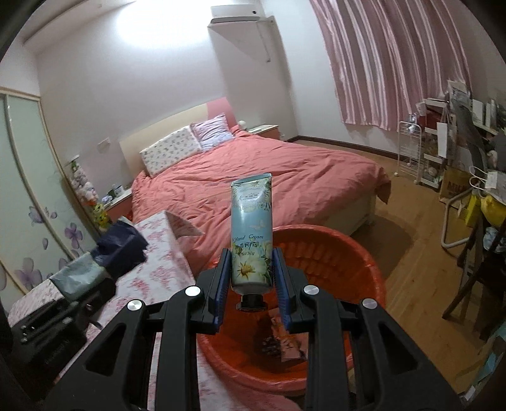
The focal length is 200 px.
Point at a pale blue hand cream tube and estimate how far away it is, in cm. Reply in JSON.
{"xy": [252, 193], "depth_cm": 14.0}
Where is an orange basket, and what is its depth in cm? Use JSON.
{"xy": [334, 263], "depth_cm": 32.2}
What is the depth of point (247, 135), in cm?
216.1
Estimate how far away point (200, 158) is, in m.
1.937
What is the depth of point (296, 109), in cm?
286.2
